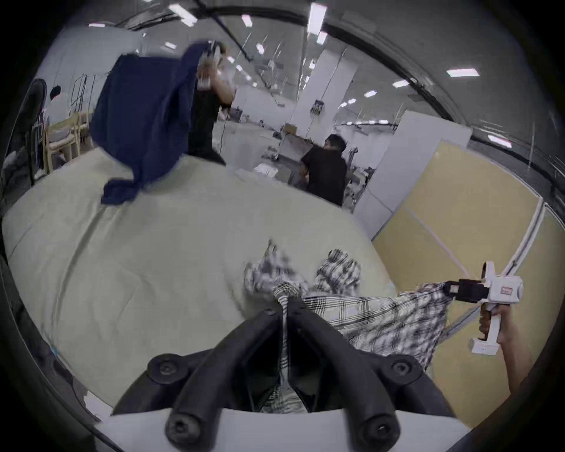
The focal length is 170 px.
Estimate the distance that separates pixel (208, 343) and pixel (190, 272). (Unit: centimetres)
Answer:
~17.8 cm
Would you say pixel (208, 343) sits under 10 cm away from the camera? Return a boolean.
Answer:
False
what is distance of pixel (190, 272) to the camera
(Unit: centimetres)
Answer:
I'd estimate 36.0 cm.
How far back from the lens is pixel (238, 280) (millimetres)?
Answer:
Maybe 402 mm.
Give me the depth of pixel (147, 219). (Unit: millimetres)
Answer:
Somewhere near 418 mm.
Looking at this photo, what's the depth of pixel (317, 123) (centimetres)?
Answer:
Looks like 365.3 cm.
